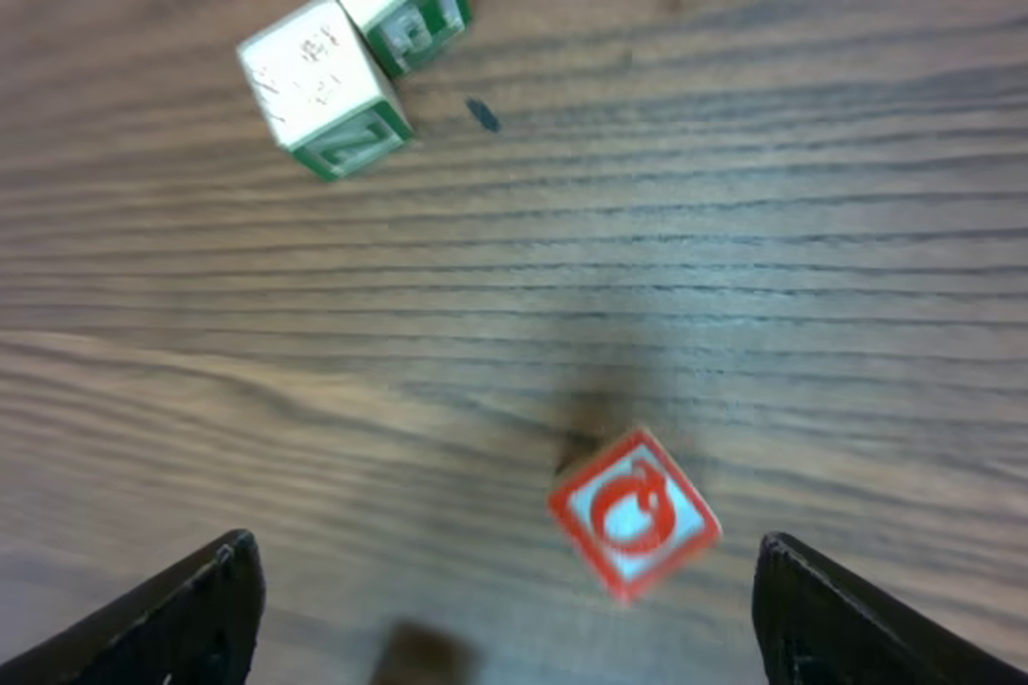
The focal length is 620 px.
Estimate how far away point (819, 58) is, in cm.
16.8
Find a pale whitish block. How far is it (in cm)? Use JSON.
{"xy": [326, 96], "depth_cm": 15.8}
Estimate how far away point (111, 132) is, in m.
0.203
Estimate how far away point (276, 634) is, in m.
0.184
